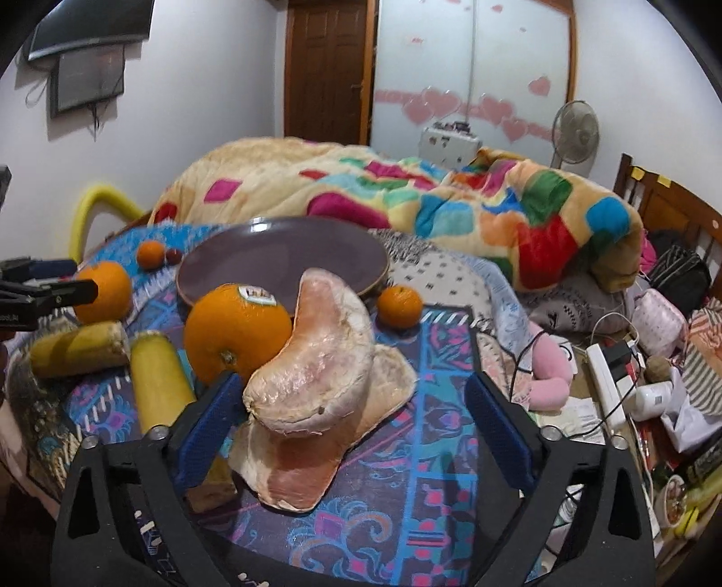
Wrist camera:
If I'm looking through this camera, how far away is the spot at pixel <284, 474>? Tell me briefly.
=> Around 10.4 cm.
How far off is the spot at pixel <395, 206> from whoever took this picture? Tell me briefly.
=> Somewhere near 51.7 cm.
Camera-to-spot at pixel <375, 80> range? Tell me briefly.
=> Estimated at 153.1 cm.
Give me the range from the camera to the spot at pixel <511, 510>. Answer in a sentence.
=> That's 9.4 cm.
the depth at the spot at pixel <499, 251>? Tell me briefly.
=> Maybe 45.0 cm.
